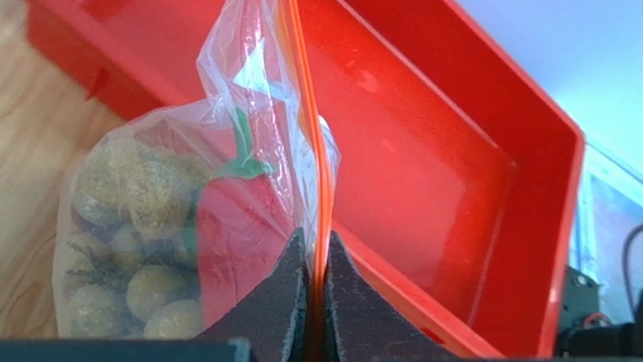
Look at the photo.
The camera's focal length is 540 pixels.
Operator: depth from camera for the spot at x=57, y=84
Robot: 35.5 cm
Operator: Which one is deeper in the image, the spot at x=47, y=20 or the spot at x=308, y=8?
Robot: the spot at x=308, y=8
Operator: Please compute the straight-line distance between the spot at x=175, y=53 and the spot at x=47, y=20.
Robot: 12.0 cm
Operator: Judge whether the spot at x=175, y=53 lies more than 90 cm away from the camera.
Robot: no
Operator: Is the spot at x=482, y=228 nearer the camera than the spot at x=637, y=223 is?
Robot: yes
